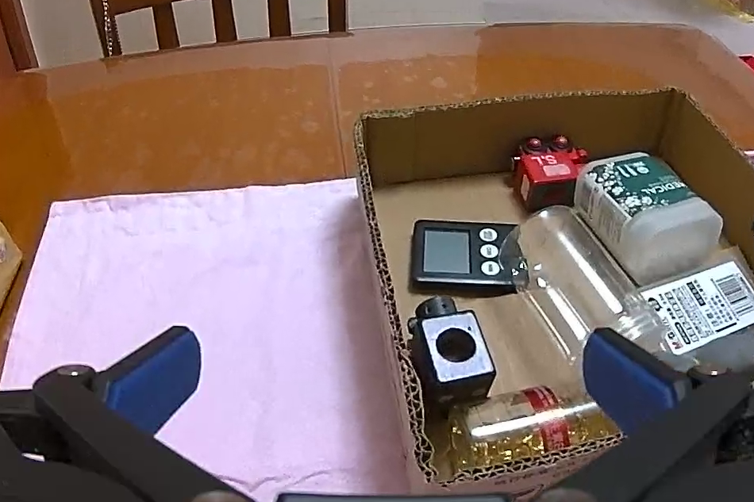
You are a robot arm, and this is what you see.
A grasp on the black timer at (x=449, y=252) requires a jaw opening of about 0.053 m.
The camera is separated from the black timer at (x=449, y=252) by 0.350 m.
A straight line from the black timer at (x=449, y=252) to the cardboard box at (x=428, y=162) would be 0.082 m long.
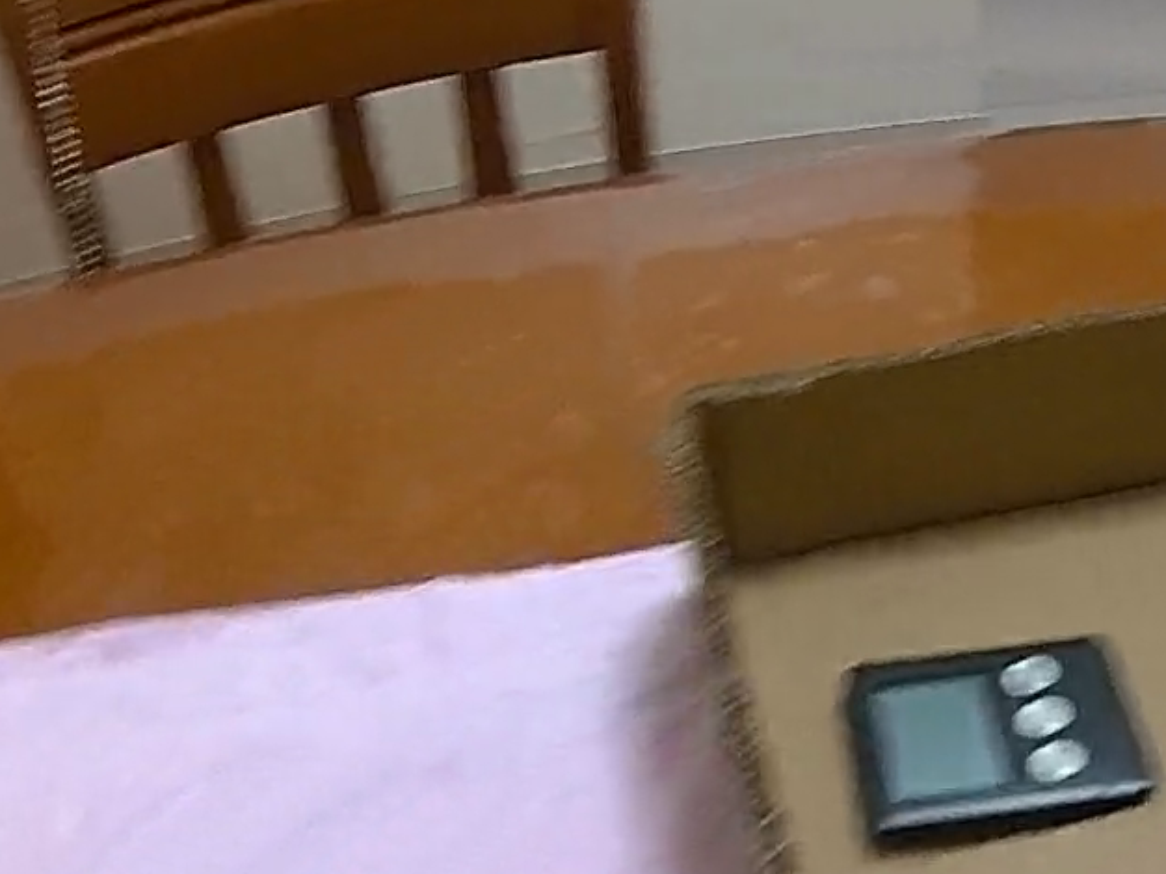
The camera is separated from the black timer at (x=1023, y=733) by 0.325 m.
